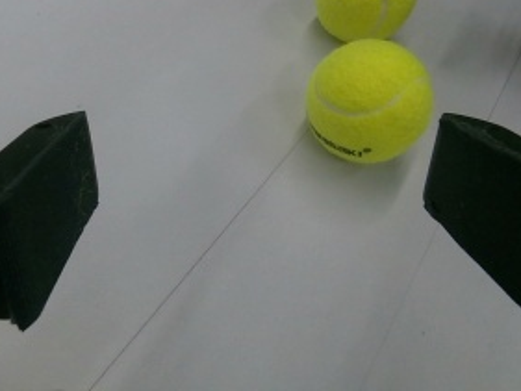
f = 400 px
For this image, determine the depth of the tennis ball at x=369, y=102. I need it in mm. 194 mm.
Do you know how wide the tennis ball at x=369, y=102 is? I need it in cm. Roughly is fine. 6 cm.
